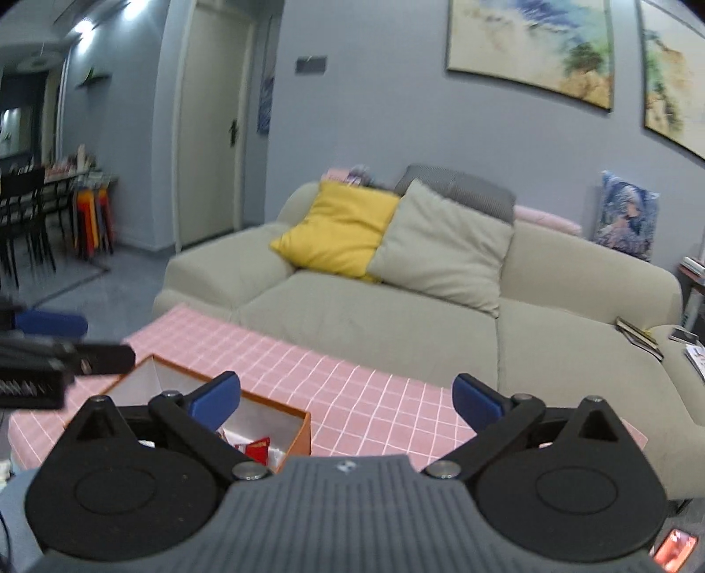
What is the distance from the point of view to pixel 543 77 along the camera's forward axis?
0.986 metres

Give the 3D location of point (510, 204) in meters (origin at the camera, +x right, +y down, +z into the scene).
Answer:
(0.661, -0.385, 1.197)

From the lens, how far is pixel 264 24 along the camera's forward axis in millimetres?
2121

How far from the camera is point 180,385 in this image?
480 millimetres

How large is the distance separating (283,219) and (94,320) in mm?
1177

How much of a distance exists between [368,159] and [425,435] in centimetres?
127.3

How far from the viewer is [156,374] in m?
0.490

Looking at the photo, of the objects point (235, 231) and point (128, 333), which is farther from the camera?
point (235, 231)

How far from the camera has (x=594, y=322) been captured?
1002 mm

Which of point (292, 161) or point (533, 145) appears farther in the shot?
point (292, 161)

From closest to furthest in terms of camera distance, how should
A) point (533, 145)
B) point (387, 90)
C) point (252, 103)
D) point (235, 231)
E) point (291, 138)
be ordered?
1. point (533, 145)
2. point (387, 90)
3. point (291, 138)
4. point (252, 103)
5. point (235, 231)

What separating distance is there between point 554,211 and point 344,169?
99.4cm

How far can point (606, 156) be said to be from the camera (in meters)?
1.017

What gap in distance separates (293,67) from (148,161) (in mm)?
1264

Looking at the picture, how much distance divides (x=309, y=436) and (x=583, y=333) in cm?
99.3

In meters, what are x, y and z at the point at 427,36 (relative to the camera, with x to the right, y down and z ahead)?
(0.351, -1.177, 1.109)

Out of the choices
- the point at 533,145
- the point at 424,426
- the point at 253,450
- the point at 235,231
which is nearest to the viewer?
the point at 253,450

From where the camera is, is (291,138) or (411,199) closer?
(411,199)

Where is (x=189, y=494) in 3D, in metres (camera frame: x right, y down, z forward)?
(-0.028, 0.035, 0.046)

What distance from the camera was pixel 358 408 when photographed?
0.585m

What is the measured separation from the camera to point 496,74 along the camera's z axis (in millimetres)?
1066

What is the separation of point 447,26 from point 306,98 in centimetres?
78.4

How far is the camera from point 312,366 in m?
0.688
